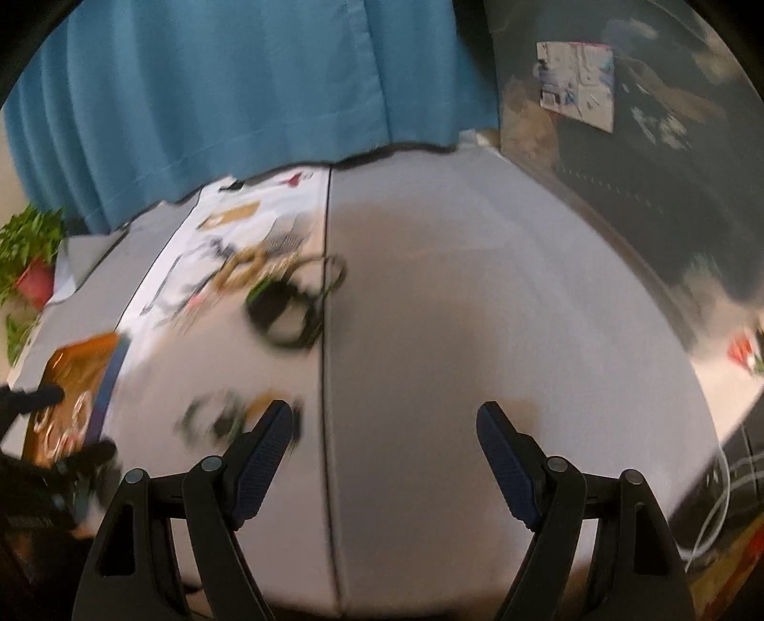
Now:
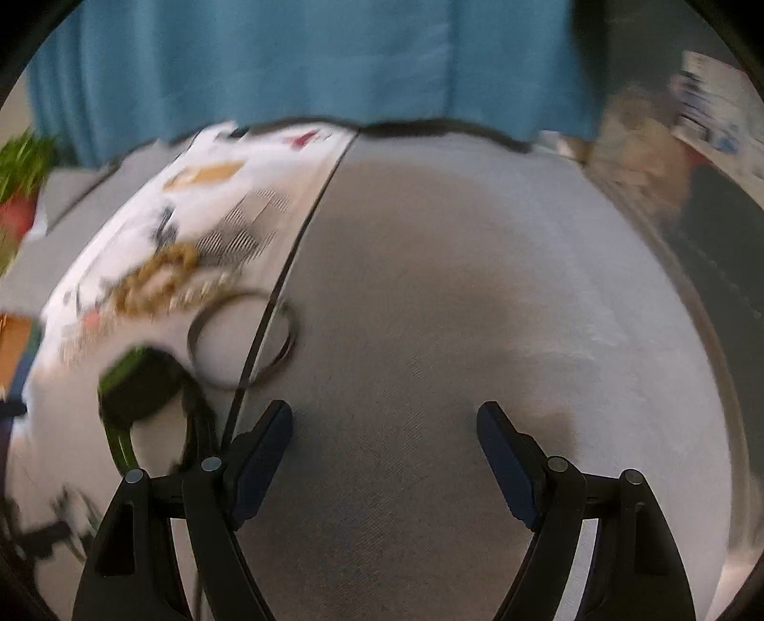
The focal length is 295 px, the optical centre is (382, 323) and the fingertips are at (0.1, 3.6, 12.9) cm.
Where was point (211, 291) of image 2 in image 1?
[285, 264]
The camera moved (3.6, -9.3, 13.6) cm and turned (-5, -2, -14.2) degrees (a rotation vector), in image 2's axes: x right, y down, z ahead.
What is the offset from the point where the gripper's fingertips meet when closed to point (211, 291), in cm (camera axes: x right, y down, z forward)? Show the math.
Match in image 1: (285, 264)
Lens distortion: too large to triangulate
Estimated depth ≈ 16.6 cm
Right of the camera ≈ -11.0 cm
Down from the camera ≈ -2.1 cm
Offset = (right, down, depth) - fingertips = (-11.0, -2.1, 16.6) - (0.1, 3.6, 12.9) = (-11.1, -5.7, 3.7) cm
Is that point where the fingertips would close? no
